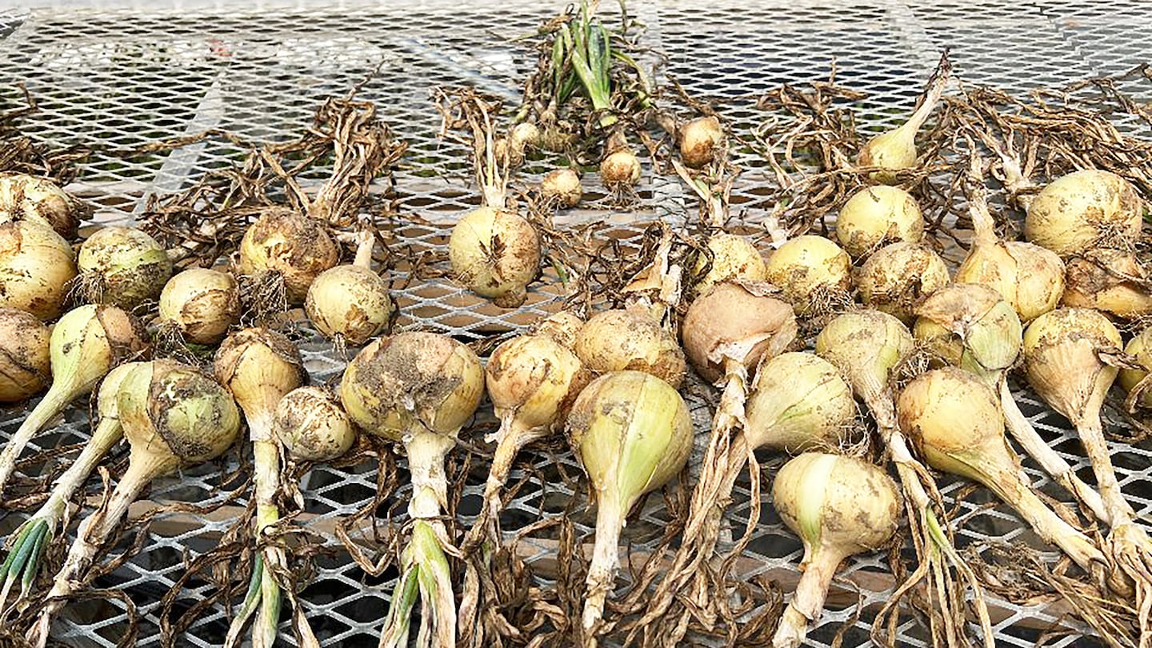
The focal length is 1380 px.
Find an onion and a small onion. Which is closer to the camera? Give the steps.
Onion: at (426, 429), depth ≈ 90.9 cm
Small onion: at (1084, 214), depth ≈ 104.1 cm
Comparison: 90.9 < 104.1
Closer: onion
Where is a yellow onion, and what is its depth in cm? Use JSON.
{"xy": [623, 462], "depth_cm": 86.7}
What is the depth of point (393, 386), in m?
0.893
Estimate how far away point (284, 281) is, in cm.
103.5
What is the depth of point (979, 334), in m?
0.931
